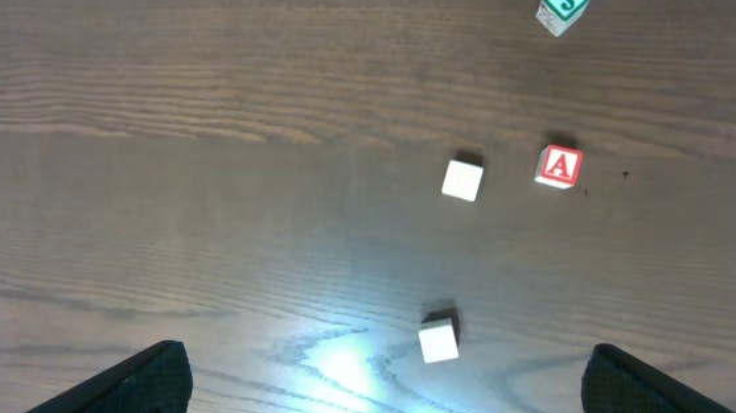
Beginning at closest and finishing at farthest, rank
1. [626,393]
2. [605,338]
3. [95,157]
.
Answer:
[626,393], [605,338], [95,157]

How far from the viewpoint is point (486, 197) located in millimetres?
405

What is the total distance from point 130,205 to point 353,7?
321mm

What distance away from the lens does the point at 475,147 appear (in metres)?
0.41

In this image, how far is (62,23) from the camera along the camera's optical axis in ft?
1.66

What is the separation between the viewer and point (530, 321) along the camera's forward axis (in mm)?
392

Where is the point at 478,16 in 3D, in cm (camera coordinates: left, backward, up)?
(-10.8, -41.5, 18.5)

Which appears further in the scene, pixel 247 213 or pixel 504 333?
pixel 247 213

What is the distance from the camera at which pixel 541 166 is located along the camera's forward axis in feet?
1.22

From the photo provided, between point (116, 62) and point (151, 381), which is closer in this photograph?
point (151, 381)

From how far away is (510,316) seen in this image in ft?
1.30

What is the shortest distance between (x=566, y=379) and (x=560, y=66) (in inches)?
11.45

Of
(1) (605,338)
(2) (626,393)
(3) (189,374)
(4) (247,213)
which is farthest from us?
(4) (247,213)

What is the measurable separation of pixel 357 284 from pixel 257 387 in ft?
0.49

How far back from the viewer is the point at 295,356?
43.4 cm

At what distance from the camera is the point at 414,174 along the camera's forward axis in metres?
0.42

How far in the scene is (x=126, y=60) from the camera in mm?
488

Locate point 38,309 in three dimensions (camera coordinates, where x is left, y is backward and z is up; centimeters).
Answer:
(37.4, -49.4, -11.7)

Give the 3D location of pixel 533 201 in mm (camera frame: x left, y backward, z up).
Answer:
(-155, -397, 5)

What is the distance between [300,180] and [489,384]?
10.65 inches

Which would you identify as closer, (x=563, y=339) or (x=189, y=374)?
(x=189, y=374)

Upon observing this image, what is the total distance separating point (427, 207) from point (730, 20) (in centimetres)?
31.8

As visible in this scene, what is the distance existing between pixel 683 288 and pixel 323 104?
37.8 cm
